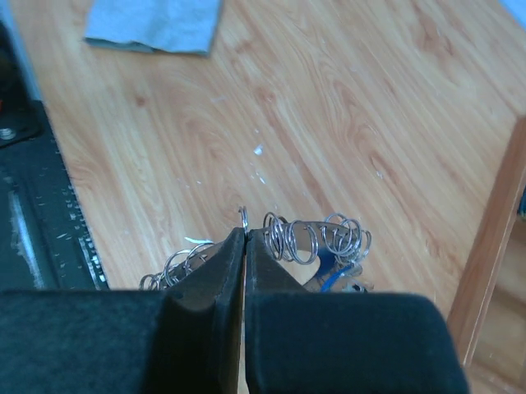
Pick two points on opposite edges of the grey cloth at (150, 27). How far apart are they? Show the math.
Physical size: about 17.8 cm
Edge pixels: (86, 27), (215, 27)
Apparent size = 215 - 86 = 129 px
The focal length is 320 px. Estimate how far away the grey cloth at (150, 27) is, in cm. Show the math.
Depth = focal length * physical size / apparent size = 320 * 17.8 / 129 = 44.2 cm
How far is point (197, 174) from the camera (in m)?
0.401
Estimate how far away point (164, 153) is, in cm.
40.7
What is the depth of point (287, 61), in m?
0.462
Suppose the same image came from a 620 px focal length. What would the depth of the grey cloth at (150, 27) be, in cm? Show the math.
Depth = focal length * physical size / apparent size = 620 * 17.8 / 129 = 85.6 cm
